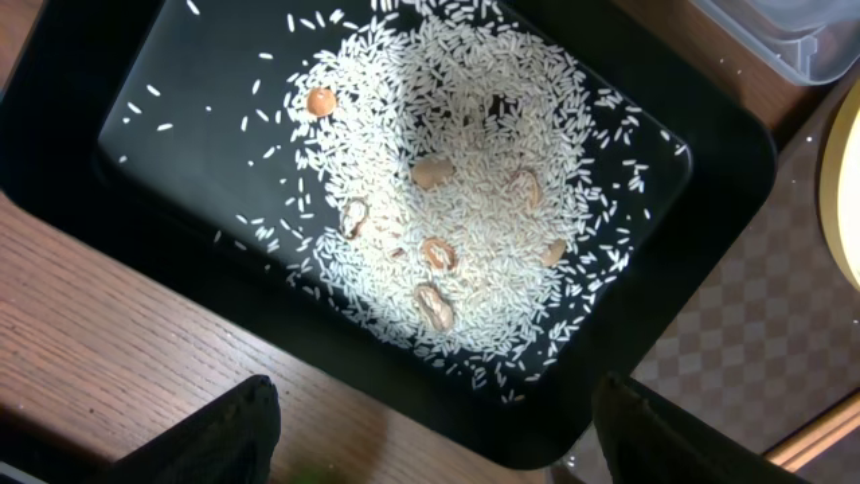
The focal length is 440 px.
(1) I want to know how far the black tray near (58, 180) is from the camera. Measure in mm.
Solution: approx. 180 millimeters
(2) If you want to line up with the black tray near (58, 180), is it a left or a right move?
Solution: left
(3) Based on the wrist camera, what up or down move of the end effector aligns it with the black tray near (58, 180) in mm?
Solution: up by 16 millimeters
